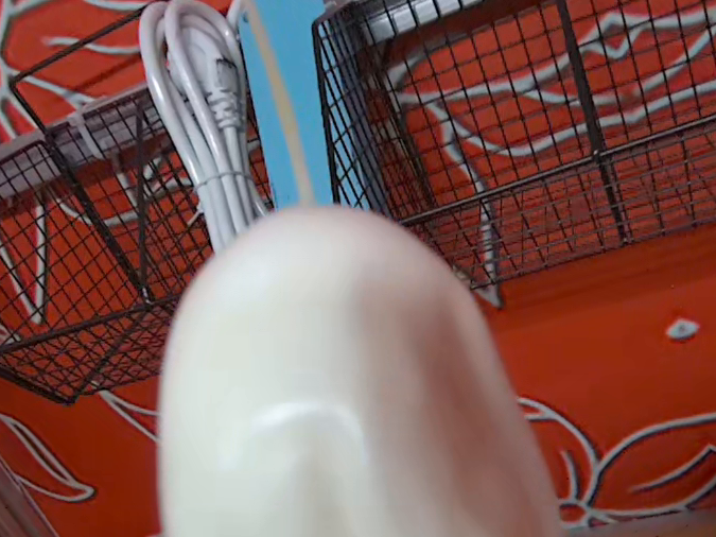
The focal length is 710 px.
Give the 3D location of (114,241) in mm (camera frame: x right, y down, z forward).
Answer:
(-166, -16, 518)

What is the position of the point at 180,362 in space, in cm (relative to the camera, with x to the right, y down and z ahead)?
(-1.9, 1.0, 7.9)

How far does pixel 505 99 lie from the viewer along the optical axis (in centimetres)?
44.0

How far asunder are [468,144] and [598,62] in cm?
9.2

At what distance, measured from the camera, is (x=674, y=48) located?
40.3 cm

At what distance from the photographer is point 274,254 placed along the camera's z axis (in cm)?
7.9

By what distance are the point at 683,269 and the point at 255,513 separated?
452 mm

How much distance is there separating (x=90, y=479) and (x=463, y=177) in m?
0.453

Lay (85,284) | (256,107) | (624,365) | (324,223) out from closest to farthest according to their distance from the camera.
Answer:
1. (324,223)
2. (256,107)
3. (624,365)
4. (85,284)

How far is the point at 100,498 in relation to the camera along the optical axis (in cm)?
69.5

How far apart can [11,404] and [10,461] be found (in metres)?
0.067

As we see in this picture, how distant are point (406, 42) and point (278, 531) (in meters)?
0.405

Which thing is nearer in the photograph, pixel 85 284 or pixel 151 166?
pixel 151 166

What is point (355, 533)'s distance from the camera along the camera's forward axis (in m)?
0.066

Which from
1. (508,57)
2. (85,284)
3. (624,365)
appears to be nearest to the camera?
(508,57)

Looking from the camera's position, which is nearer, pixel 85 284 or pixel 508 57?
pixel 508 57

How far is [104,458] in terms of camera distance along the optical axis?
2.206ft

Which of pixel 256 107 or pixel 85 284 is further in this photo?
pixel 85 284

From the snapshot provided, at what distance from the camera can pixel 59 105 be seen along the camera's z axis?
52.2 centimetres

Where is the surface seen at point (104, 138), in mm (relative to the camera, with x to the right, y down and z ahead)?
(-161, -77, 485)

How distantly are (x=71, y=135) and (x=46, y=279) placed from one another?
15.7cm

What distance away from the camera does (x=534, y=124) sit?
0.441m

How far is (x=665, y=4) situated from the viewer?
1.295ft
